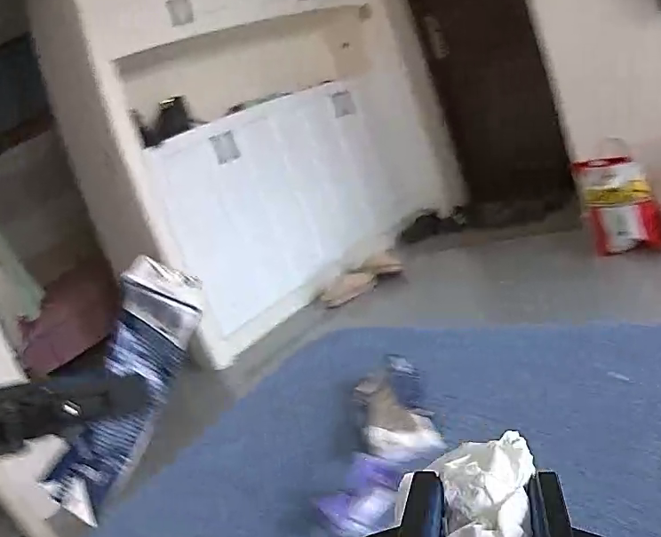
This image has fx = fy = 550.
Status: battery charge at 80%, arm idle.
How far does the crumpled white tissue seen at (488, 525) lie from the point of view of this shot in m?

0.09

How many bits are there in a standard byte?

Eight bits

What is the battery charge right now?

80%

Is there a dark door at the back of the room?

Yes, there is a dark door at the back of the room.

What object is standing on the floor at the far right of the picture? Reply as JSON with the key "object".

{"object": "red, yellow and white bag"}

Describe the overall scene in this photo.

The view is a tilted, slightly blurry look across a room with a blue rug on a grey floor. Crumpled wrappers and a white tissue-like item are in the foreground, with another gripper holding a blue and silver packet on the left. White cabinets, some footwear and a dark door are in the background.

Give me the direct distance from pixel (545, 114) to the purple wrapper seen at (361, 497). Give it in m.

2.60

